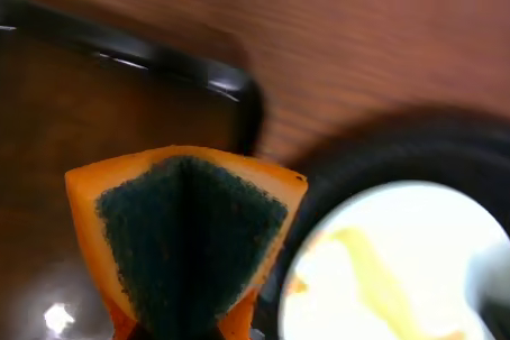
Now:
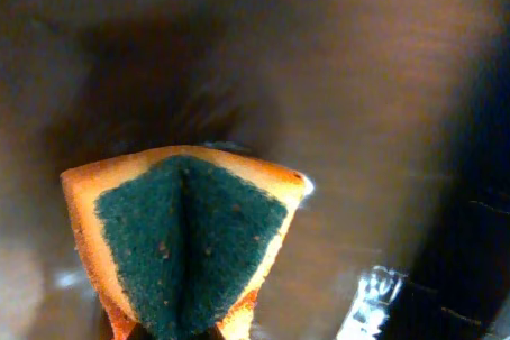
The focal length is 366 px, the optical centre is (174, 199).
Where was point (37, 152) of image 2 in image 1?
[40, 170]
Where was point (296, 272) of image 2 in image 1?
hidden
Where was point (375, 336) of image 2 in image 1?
hidden
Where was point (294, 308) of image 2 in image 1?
hidden
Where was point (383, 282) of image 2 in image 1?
hidden
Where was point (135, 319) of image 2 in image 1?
on the gripper
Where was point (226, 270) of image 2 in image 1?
moved
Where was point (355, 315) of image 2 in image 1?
hidden
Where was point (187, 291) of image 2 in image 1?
on the gripper
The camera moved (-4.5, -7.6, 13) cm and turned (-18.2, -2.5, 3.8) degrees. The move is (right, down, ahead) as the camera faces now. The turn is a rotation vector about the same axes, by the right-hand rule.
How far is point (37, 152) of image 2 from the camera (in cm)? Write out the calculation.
Match in image 1: (40, 170)
Lens distortion: small
Without the rotation = (40, 170) rotated by (18.2, 2.5, -3.8) degrees = (43, 57)
Disparity in y = 57 − 152 = -95 px
Pixels from centre = 57 − 199 = -142 px
Depth = (focal length × move down − pixels from centre × move ahead) / disparity = (366 × (-7.6) − (-142) × 13) / (-95) = (-2781.6 − (-1846)) / (-95) = -935.6 / (-95) = 9.8 cm
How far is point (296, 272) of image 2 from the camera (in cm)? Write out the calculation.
Match in image 1: hidden, so can't triangulate
Estimated depth ≈ 12.1 cm
